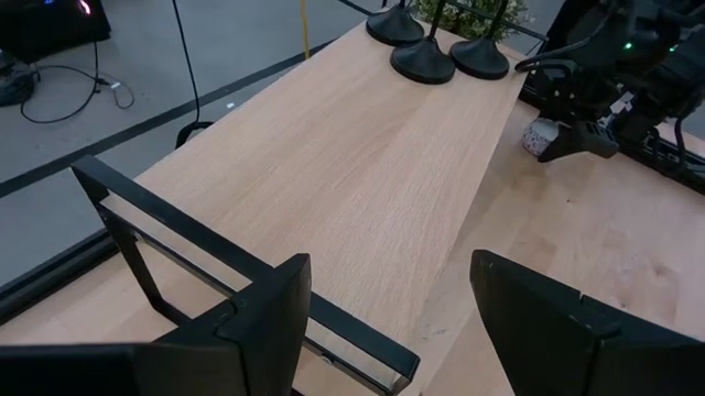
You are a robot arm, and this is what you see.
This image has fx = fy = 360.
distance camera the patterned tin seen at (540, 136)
0.534 m.
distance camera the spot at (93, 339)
0.294 m.
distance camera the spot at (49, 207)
1.301 m.
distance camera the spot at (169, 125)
1.670 m.
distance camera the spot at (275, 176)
0.244 m.
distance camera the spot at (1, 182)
1.336 m.
